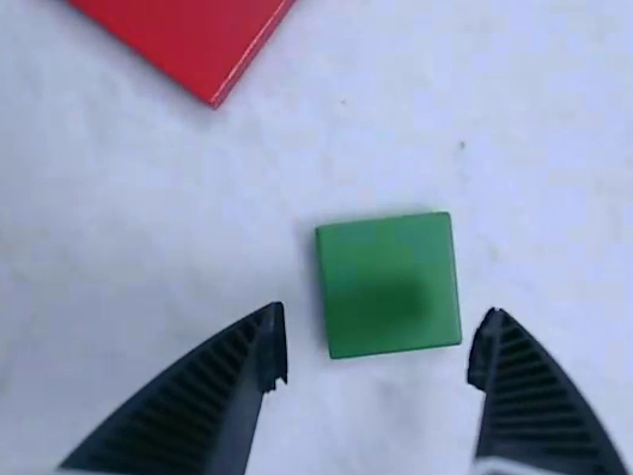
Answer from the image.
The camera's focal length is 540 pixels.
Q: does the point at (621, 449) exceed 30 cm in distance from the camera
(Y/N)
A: N
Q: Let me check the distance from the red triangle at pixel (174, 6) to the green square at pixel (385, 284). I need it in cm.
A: 8.8
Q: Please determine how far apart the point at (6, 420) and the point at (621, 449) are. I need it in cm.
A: 17.5
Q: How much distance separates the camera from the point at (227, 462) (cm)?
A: 9.4
